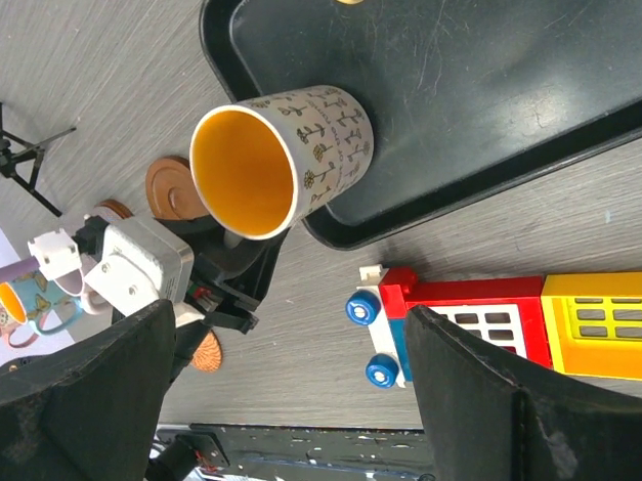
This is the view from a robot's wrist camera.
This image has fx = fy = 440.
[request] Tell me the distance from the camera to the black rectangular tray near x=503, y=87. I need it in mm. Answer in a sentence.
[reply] From where the picture was taken, the black rectangular tray near x=503, y=87 is about 287 mm away.
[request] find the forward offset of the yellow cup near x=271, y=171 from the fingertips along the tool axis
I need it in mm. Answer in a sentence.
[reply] Along where the gripper points, the separation between its tips and the yellow cup near x=271, y=171 is 188 mm.
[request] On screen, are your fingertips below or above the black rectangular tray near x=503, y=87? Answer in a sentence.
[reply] In the image, the fingertips are below the black rectangular tray near x=503, y=87.
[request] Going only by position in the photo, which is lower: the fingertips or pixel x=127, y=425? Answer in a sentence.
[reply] Pixel x=127, y=425 is lower in the photo.
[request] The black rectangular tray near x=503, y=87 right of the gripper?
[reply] yes
